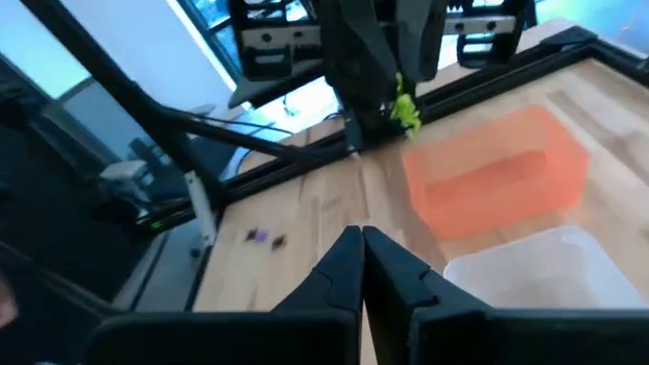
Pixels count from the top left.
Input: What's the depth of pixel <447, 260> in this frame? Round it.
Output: 40 cm
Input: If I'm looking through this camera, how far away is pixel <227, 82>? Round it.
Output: 360 cm
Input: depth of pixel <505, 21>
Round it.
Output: 21 cm
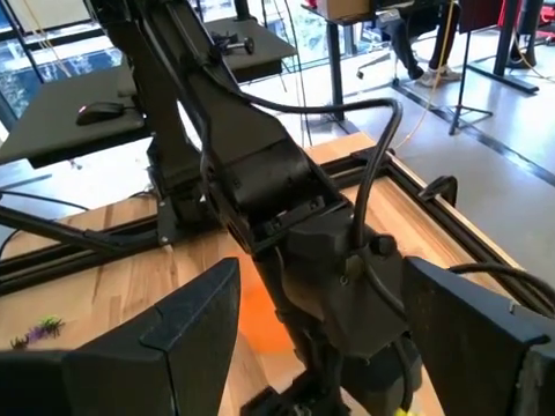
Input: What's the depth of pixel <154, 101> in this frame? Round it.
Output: 47 cm
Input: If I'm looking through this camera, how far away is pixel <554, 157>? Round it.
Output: 208 cm
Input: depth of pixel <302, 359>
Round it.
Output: 30 cm
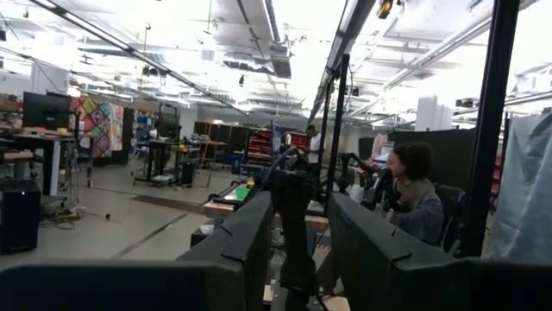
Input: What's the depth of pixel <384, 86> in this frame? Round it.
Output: 501 cm
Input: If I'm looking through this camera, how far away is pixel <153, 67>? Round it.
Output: 573 cm
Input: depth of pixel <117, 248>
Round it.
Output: 293 cm
